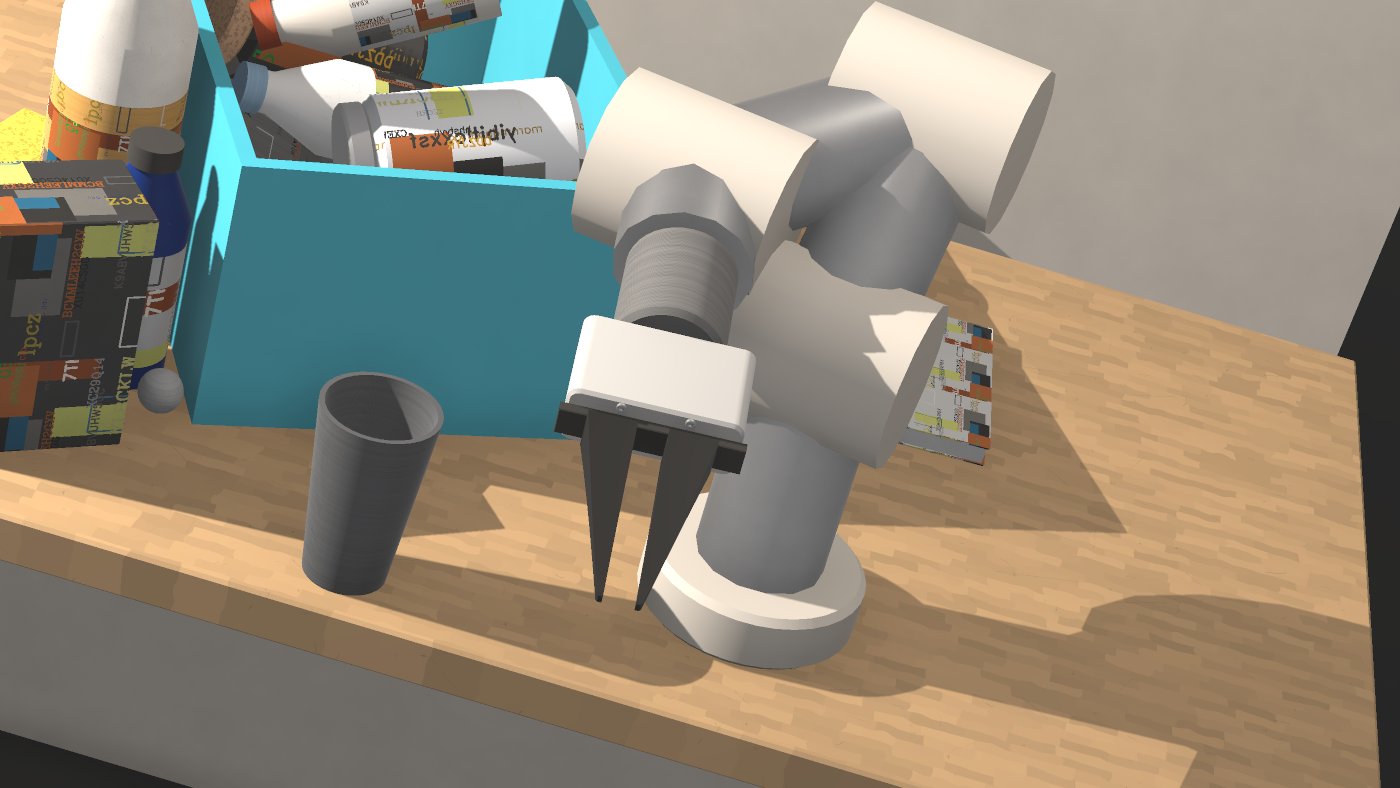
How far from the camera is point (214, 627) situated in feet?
8.503

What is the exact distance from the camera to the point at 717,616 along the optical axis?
1.685 metres

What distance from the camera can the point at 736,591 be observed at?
1.699 meters

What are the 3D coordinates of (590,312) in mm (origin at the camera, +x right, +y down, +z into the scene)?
(-63, -47, 1800)

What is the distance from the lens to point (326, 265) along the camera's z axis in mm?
1730

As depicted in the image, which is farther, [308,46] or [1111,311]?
[1111,311]

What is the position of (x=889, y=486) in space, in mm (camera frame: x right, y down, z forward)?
(115, 56, 1893)

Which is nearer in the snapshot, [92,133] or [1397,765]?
[92,133]

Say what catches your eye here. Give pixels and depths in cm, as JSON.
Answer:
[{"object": "ball", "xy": [160, 390], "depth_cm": 175.0}]

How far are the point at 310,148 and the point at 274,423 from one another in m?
0.202

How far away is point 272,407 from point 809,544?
32.2cm

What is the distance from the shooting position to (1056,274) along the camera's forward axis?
2.178 meters

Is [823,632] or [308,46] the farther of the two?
[308,46]

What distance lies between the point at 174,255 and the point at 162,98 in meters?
0.089

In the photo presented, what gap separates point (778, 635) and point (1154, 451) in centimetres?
41.5

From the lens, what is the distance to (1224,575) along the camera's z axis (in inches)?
74.89

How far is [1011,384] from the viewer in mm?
2034

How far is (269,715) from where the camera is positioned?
262.9cm
